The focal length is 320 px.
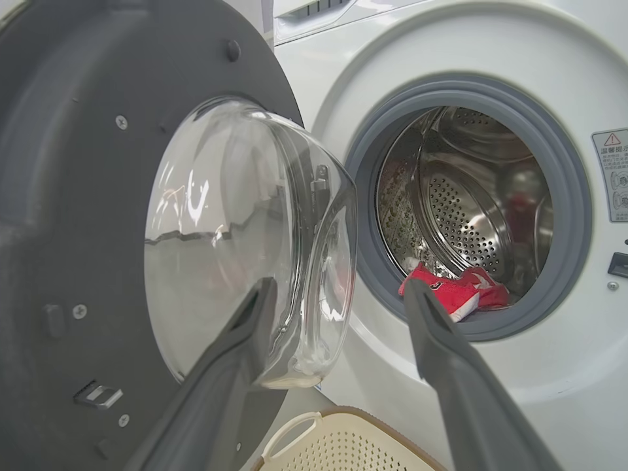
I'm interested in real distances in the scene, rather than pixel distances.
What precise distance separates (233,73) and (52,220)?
0.183 meters

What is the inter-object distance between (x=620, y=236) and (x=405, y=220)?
52.5 cm

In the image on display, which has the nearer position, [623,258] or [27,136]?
[27,136]

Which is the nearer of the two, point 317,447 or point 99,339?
point 99,339

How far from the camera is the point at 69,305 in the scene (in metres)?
0.153

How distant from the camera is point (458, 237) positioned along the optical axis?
0.773 metres

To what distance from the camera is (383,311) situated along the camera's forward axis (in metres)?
0.513

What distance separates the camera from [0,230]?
136mm

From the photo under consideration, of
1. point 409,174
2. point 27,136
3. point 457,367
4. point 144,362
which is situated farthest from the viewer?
point 409,174

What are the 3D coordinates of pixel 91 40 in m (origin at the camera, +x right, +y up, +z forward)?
(-0.118, 0.104, 0.179)

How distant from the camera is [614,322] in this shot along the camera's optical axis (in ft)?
0.915

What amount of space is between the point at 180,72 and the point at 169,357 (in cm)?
18.9

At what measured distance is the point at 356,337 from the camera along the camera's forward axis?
548 millimetres

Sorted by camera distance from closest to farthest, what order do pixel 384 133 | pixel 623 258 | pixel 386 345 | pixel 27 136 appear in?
pixel 27 136 < pixel 623 258 < pixel 384 133 < pixel 386 345

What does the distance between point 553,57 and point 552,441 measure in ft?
1.312

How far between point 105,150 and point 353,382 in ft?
1.844

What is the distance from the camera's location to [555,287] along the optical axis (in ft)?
1.022

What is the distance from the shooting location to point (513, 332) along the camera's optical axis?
357 mm

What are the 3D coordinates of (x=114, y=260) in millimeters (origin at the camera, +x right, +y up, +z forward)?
(-108, -14, 177)

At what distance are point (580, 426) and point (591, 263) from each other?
17.8 cm

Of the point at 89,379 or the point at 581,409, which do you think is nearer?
the point at 89,379

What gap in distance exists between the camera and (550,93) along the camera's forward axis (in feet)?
0.935

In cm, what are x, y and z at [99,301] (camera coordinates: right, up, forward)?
(-11.1, -3.4, 16.7)
